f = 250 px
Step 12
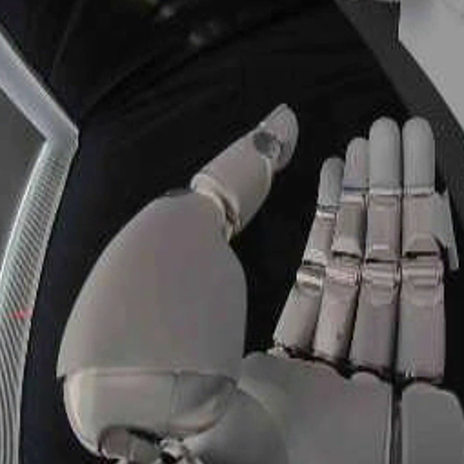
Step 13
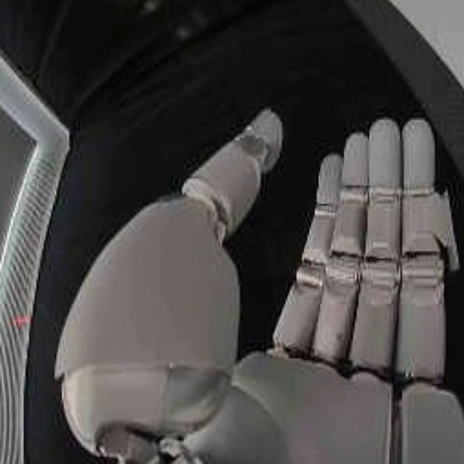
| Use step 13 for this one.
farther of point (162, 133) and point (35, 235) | point (35, 235) |
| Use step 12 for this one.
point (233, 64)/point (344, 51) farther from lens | point (233, 64) |
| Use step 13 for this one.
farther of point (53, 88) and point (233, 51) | point (53, 88) |
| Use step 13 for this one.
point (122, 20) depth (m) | 1.22 |
